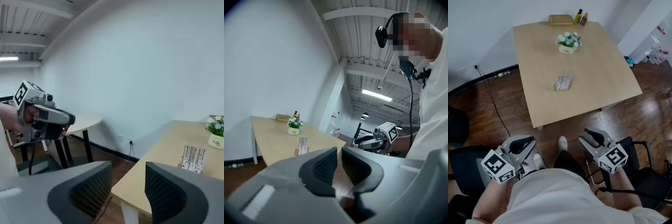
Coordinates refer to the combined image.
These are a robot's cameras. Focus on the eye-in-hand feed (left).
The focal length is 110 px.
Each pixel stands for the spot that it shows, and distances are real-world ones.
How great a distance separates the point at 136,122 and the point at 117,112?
0.37 meters

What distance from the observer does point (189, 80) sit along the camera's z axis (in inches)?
34.88

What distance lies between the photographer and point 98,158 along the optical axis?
6.169ft

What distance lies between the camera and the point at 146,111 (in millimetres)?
1301

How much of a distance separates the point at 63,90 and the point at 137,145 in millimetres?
2349

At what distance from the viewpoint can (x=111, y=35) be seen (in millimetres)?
1430

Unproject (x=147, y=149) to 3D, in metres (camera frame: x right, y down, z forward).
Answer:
(0.484, 0.530, 1.393)

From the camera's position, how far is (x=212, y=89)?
2.460 feet

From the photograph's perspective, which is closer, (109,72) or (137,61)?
(137,61)

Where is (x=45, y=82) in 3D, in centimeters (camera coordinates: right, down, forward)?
(-265.1, -111.8, 390.7)

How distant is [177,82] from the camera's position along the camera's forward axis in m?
0.98

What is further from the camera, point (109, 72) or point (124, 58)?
point (109, 72)

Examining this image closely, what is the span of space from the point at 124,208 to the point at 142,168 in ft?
0.61

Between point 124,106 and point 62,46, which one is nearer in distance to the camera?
point 124,106

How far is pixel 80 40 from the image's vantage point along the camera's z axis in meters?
1.97

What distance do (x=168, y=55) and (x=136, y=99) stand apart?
66.0cm

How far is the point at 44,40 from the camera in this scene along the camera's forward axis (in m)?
3.00

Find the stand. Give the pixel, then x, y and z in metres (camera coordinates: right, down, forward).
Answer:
[191, 159], at (0.300, 0.188, 0.325)
